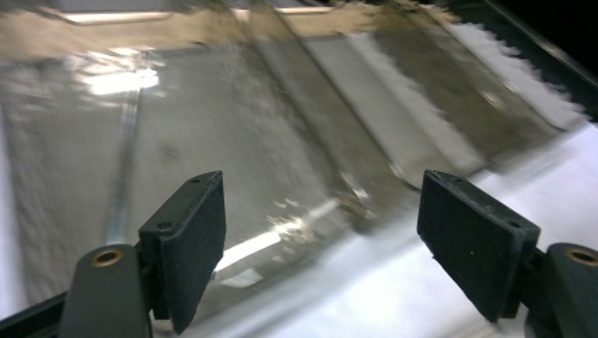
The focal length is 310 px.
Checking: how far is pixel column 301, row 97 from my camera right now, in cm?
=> Close to 26.6cm.
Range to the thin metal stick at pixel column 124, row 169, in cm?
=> Estimated at 22.5cm.
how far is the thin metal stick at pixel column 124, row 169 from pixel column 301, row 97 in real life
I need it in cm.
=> It comes to 15.1cm.
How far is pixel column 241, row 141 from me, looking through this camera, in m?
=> The depth is 0.266m.
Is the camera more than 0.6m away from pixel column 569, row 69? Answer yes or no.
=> No.
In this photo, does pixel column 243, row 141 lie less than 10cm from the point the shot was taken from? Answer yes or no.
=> No.
